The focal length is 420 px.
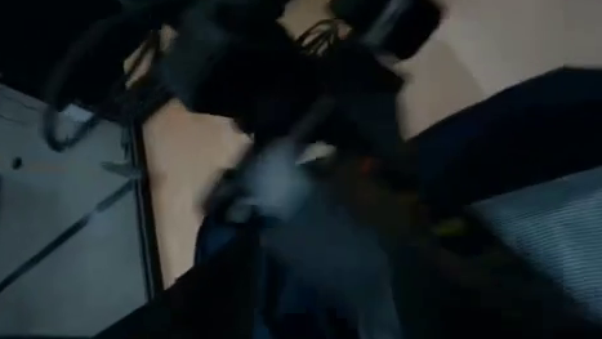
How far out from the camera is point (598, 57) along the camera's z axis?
0.39 metres

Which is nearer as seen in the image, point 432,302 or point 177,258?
point 432,302

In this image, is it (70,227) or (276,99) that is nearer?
(276,99)

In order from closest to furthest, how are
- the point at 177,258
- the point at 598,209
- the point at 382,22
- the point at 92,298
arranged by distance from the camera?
the point at 382,22 → the point at 598,209 → the point at 177,258 → the point at 92,298

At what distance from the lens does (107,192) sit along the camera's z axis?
2338mm

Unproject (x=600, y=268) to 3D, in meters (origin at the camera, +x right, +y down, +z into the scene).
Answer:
(0.215, 0.071, 0.309)

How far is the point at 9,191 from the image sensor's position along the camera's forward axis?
3029 millimetres

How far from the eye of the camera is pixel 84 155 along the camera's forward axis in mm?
2608

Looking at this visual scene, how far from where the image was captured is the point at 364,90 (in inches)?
8.97

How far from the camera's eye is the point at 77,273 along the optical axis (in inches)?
89.12

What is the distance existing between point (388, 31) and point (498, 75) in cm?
25.9

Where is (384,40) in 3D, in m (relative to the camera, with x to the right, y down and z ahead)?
(0.044, -0.069, 0.226)

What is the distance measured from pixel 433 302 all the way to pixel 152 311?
4.9 centimetres

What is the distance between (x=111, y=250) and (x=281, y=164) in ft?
7.30

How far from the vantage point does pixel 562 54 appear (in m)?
0.41

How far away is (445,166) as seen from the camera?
0.38 meters

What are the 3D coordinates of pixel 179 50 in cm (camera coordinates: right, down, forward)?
(-6.4, -6.3, 21.8)

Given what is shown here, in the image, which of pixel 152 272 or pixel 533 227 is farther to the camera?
pixel 152 272

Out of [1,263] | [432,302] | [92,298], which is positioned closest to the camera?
[432,302]

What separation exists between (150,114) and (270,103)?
555mm

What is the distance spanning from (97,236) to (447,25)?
7.490 ft

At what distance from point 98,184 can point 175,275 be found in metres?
2.11

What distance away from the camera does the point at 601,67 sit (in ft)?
1.27
